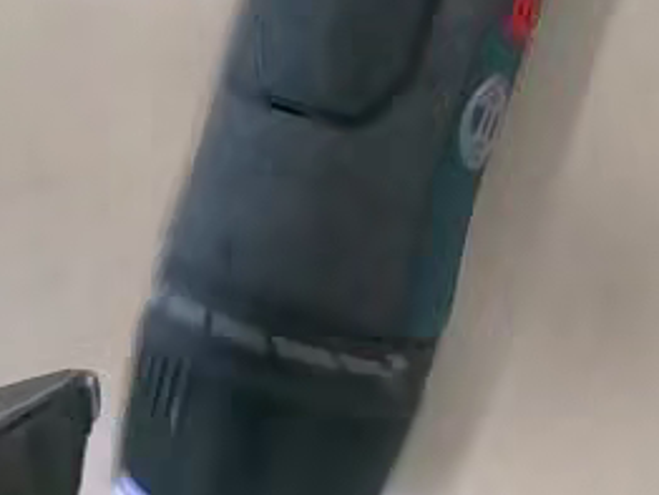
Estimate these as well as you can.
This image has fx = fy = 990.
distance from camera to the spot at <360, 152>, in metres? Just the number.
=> 0.120
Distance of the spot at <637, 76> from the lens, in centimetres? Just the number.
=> 12.8
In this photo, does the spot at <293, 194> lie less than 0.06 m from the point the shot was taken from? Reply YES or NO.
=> NO
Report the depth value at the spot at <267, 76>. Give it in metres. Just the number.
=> 0.124
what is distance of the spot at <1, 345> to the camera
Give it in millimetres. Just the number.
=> 175
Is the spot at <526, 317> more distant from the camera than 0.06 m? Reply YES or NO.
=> YES
